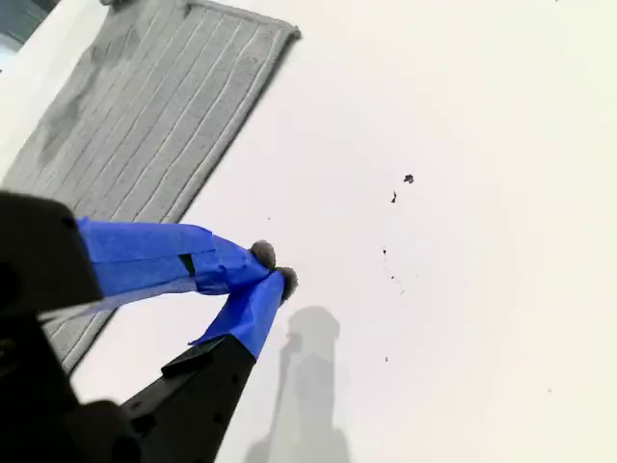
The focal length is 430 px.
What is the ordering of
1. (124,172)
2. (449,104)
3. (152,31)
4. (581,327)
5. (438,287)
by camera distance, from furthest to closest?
(152,31) > (124,172) > (449,104) > (438,287) > (581,327)

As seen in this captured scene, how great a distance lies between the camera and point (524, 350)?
0.123 m

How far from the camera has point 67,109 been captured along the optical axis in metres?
0.388

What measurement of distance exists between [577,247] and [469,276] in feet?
0.102

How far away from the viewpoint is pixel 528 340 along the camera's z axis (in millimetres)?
123

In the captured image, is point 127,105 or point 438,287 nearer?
point 438,287

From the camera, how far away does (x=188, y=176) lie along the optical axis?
0.252 meters

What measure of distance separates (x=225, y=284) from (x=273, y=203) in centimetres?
9.5

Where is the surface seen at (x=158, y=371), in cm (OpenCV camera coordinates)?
(-7.1, 6.6, 20.3)

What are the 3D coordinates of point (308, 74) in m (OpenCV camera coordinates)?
(-0.002, -0.082, 0.228)

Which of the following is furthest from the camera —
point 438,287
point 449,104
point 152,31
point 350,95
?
point 152,31

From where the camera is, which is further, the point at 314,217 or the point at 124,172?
the point at 124,172

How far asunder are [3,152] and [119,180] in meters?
0.249

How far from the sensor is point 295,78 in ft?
0.765

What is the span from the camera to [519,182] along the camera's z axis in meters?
0.142

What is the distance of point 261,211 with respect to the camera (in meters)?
0.208

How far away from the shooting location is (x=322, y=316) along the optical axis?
16.5cm

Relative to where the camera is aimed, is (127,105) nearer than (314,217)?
No

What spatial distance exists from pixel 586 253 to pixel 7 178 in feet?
1.518

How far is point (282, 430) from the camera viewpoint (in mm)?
156

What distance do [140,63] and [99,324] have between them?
213 millimetres

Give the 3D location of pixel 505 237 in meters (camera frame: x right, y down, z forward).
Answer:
(0.061, 0.002, 0.138)

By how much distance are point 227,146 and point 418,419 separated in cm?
17.3
